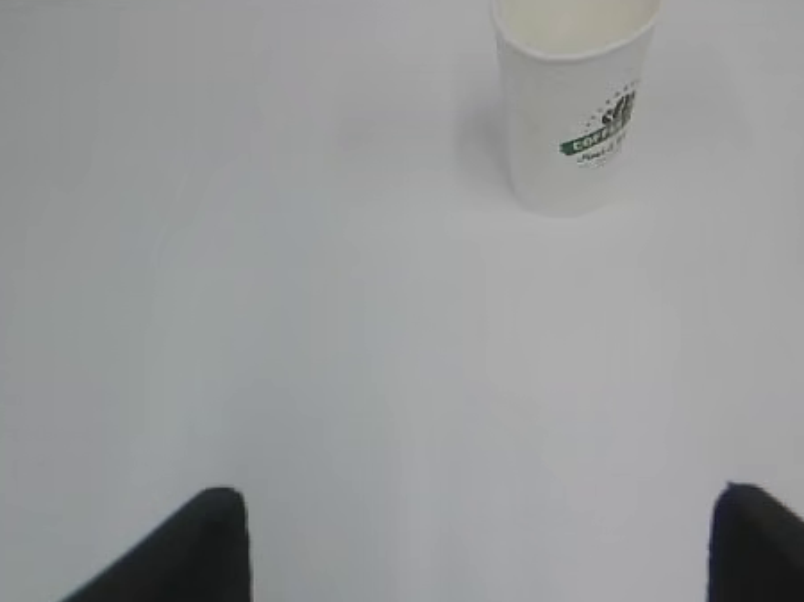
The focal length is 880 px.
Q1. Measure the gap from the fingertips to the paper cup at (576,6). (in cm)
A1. The fingertips are 39 centimeters from the paper cup.

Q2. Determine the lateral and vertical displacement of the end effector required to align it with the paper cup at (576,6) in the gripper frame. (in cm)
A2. Shift 5 centimeters to the right and 6 centimeters up.

